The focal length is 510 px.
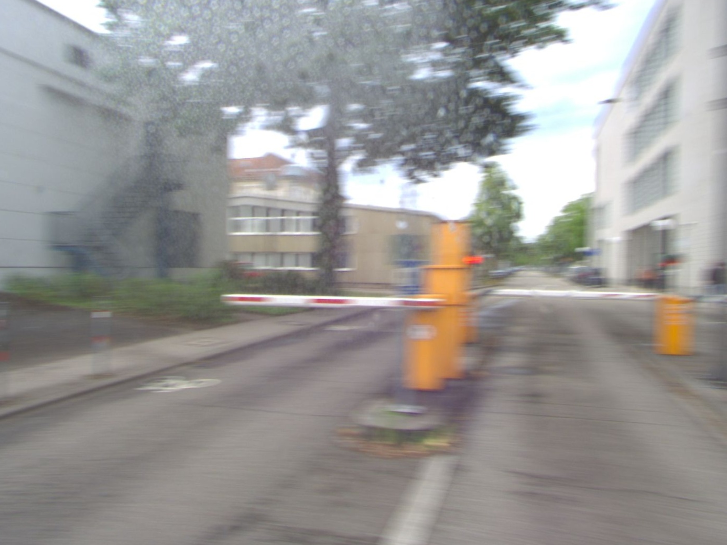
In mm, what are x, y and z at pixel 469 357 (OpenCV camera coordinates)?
(1606, 1226, 7784)

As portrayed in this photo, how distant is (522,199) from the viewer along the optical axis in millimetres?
47185

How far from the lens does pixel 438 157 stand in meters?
22.0

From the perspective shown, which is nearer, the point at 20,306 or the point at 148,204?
the point at 20,306

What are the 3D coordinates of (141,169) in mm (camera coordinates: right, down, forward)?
(-8169, -3648, 18850)

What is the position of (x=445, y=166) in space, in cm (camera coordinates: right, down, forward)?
(360, -447, 2249)

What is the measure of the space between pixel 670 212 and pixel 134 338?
3283 cm

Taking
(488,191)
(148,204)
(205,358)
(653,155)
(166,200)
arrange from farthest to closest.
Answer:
1. (488,191)
2. (653,155)
3. (166,200)
4. (148,204)
5. (205,358)

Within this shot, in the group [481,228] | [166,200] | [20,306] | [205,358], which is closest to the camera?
[205,358]

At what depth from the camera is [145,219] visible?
62.7 ft

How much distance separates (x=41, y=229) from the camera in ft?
50.0

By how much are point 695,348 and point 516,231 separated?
128 ft

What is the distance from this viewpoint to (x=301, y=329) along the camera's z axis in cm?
1202

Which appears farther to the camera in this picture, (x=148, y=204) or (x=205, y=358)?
(x=148, y=204)

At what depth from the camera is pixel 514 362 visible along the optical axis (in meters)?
8.08

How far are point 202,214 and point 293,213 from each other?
16.0 meters

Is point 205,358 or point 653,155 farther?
point 653,155

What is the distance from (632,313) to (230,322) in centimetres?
1361

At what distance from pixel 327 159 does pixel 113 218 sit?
705 cm

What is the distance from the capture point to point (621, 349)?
9394 mm

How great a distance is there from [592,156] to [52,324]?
2933 inches

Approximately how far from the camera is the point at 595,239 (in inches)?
2630

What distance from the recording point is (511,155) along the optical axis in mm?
20013
